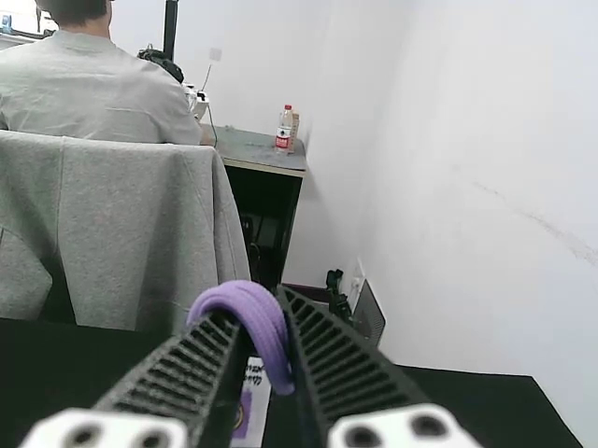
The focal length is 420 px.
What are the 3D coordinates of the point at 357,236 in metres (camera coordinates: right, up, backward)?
(0.273, -0.070, -1.780)

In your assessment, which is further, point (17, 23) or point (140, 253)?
point (17, 23)

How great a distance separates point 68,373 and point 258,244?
5.161 ft

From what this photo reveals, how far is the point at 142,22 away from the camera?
6.008 ft

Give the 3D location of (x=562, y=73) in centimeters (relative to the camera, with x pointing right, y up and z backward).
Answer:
(47.9, 26.2, -75.3)

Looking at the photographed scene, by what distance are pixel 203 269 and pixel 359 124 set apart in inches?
45.48

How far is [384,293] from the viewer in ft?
4.551

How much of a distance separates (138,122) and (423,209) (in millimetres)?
785

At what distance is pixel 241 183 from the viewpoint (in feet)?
6.392

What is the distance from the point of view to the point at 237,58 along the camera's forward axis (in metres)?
1.904

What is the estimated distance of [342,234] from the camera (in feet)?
6.251

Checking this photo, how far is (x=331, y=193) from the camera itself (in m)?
1.863

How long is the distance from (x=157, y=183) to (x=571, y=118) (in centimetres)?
72.2

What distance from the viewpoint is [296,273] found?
2.003m

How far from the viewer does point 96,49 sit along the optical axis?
3.104 ft

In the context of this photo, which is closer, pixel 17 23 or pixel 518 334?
pixel 518 334

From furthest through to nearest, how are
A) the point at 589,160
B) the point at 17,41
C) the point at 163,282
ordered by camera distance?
the point at 17,41 > the point at 163,282 > the point at 589,160

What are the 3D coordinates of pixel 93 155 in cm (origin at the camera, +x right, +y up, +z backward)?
(-32.8, 10.7, -70.1)

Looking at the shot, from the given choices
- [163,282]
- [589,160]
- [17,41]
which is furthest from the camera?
[17,41]

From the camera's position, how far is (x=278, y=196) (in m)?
1.966

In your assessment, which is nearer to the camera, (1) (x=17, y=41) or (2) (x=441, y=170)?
(2) (x=441, y=170)

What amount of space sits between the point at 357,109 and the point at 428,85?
0.449m

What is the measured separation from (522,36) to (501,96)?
0.124 metres
